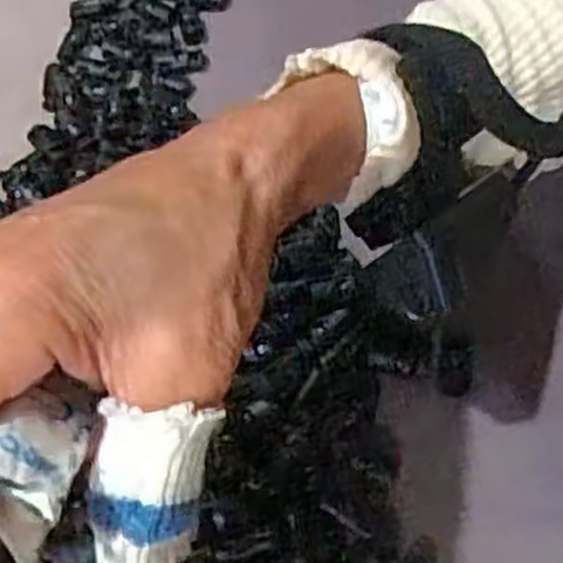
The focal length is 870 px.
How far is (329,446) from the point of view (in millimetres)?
382

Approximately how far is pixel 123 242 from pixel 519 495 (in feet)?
0.83

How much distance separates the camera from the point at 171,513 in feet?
0.63

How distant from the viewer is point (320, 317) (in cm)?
39.5

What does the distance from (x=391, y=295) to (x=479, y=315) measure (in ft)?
0.14

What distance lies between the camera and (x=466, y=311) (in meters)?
0.40

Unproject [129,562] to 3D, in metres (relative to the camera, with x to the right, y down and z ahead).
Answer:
(-0.031, 0.058, 0.191)

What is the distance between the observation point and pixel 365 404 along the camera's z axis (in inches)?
15.40

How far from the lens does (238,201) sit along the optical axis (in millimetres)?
213

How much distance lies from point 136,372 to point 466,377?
0.783 feet

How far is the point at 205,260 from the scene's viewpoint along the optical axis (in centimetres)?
20.2

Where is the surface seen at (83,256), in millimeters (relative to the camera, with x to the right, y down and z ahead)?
(-41, -6, 188)

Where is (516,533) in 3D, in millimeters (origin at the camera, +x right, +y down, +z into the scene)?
(100, 106, 373)

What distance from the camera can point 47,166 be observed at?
44.6 centimetres

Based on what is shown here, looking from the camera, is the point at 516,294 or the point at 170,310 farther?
the point at 516,294

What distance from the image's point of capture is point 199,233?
0.670 ft

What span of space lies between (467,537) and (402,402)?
6.3 centimetres

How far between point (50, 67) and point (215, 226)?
1.059ft

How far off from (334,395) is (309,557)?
0.07 meters
